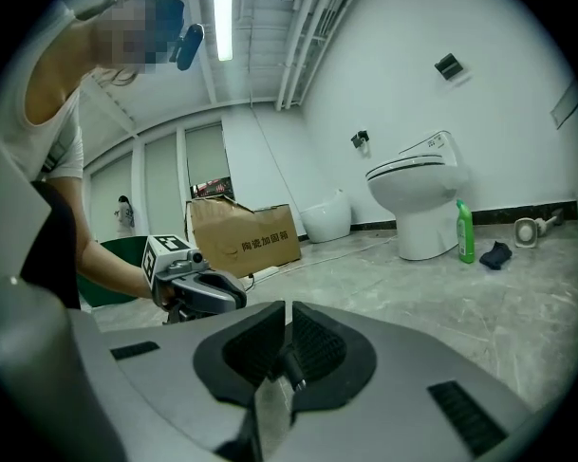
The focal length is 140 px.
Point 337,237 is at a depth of 68.7 inches.
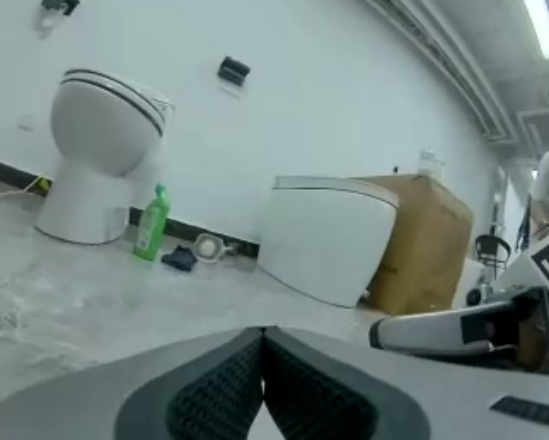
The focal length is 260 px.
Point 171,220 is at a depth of 56.0 inches.
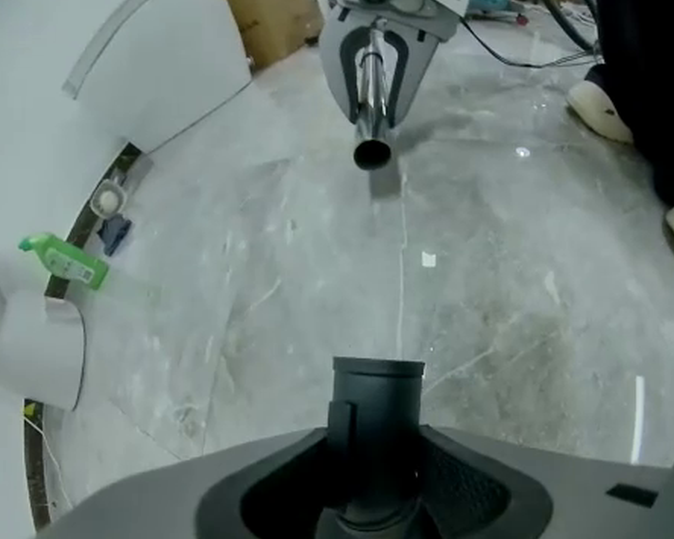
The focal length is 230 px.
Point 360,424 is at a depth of 3.3 inches.
